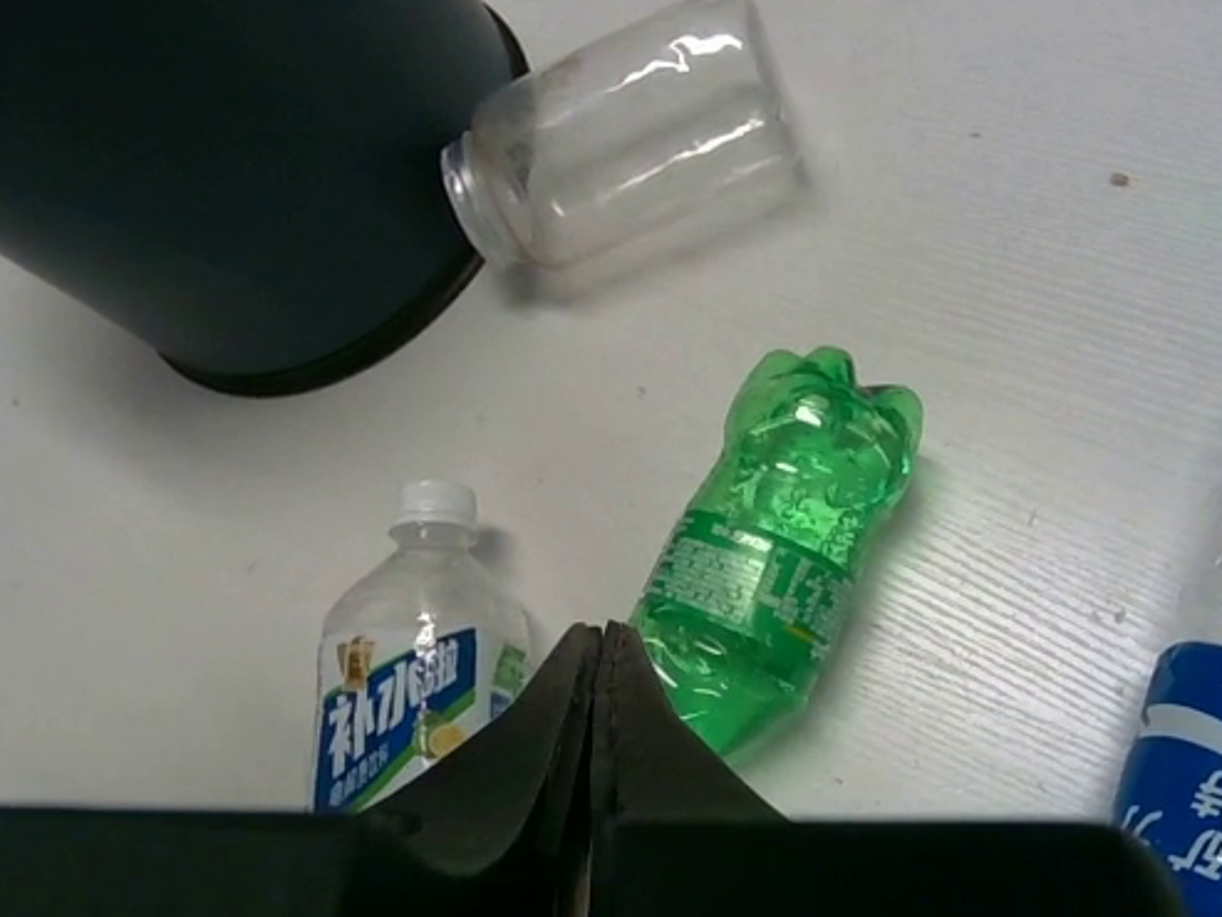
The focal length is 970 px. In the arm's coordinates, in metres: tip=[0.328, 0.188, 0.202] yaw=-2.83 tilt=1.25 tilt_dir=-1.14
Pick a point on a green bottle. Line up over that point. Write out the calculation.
Green bottle: at (747, 596)
Where the gripper would land: (821, 774)
Gap right in the image ≈ -0.008 m
Gap up in the image ≈ 0.046 m
Image right, in the arm's axes = (cos(yaw), sin(yaw)) = (cos(-2.83), sin(-2.83)) = (-0.952, -0.307)
Image up, in the arm's axes = (-sin(yaw), cos(yaw)) = (0.307, -0.952)
Move = gap right · image right + gap up · image up = -0.008 · (-0.952, -0.307) + 0.046 · (0.307, -0.952) = (0.022, -0.041) m
Goal = tip + move = (0.328, 0.188) + (0.022, -0.041) = (0.350, 0.147) m
Distance to move = √(0.022² + (-0.041)²) = 0.047 m
Lined up before moving (within 0.02 m)? 0.047 ≥ 0.02, so no
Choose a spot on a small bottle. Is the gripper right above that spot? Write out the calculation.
Small bottle: at (427, 645)
Where the gripper would land: (821, 774)
Gap right in the image ≈ -0.112 m
Gap up in the image ≈ 0.037 m
Image right, in the arm's axes = (cos(yaw), sin(yaw)) = (cos(-2.83), sin(-2.83)) = (-0.952, -0.307)
Image up, in the arm's axes = (-sin(yaw), cos(yaw)) = (0.307, -0.952)
Move = gap right · image right + gap up · image up = -0.112 · (-0.952, -0.307) + 0.037 · (0.307, -0.952) = (0.118, -0.001) m
Goal = tip + move = (0.328, 0.188) + (0.118, -0.001) = (0.446, 0.187) m
Distance to move = √(0.118² + (-0.001)²) = 0.118 m
Lined up (within 0.02 m)? 0.118 ≥ 0.02, so no
